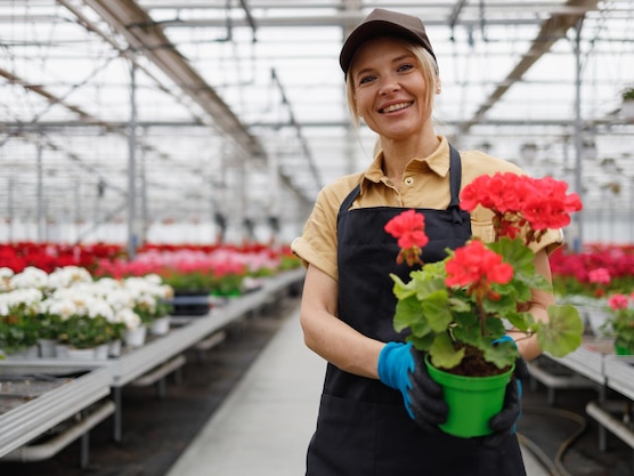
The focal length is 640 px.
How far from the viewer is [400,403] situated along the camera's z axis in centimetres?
112

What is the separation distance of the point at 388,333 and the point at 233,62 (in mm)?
8640

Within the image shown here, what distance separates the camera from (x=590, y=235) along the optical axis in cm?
3241

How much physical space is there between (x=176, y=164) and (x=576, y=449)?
589 inches

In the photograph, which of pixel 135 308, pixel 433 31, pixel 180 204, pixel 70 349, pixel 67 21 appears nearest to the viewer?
pixel 70 349

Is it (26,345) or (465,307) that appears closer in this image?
(465,307)

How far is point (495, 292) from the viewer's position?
34.6 inches

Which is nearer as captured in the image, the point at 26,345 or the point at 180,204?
the point at 26,345

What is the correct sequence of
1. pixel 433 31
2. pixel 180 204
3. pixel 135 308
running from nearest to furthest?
pixel 135 308
pixel 433 31
pixel 180 204

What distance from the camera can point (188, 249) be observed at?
8.64m

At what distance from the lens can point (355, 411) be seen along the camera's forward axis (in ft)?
3.77

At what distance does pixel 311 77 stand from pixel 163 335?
667 cm

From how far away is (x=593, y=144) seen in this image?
870 centimetres

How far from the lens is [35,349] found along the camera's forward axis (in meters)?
3.16

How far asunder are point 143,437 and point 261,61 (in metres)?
6.22

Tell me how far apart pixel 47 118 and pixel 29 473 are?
9.44m

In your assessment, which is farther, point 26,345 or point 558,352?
point 26,345

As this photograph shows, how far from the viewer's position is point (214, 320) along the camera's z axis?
4896mm

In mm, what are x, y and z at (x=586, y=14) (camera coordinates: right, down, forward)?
(2449, -2030, 5808)

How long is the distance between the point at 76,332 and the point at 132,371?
0.33 metres

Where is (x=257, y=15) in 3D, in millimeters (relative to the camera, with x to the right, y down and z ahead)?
(-622, -2313, 6657)

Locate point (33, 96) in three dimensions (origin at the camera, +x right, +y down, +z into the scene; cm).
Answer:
(-439, -219, 992)

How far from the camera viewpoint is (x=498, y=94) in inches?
364
